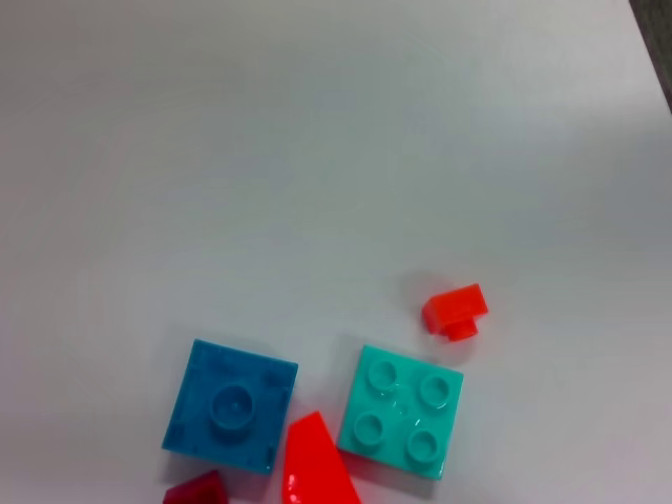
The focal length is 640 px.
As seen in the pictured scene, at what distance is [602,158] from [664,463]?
10.0cm

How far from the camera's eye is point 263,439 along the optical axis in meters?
0.181

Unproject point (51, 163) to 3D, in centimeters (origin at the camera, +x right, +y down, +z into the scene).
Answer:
(-9.1, -3.1, 21.3)

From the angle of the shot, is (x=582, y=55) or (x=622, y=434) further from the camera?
(x=582, y=55)

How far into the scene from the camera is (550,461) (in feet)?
0.625

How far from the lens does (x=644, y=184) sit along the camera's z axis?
0.219 metres

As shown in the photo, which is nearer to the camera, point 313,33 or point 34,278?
point 34,278

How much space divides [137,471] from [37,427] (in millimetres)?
32

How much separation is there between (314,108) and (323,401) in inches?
3.92

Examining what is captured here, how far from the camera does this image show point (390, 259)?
0.207 m

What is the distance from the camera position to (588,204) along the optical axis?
21.6 centimetres

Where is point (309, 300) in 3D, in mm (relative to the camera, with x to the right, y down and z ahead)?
(-6, 14, 202)

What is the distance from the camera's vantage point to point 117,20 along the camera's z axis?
0.752 feet

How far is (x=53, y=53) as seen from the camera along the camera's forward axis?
8.84 inches

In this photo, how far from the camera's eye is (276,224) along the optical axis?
8.23 inches

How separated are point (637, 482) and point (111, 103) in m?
0.205

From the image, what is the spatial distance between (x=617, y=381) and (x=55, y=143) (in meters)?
0.196

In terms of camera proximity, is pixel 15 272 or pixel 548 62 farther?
pixel 548 62

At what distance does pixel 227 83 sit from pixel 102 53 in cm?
4.5

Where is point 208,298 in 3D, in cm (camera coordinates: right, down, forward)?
(-3.8, 1.3, 20.1)

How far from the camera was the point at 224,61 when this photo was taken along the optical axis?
226 mm
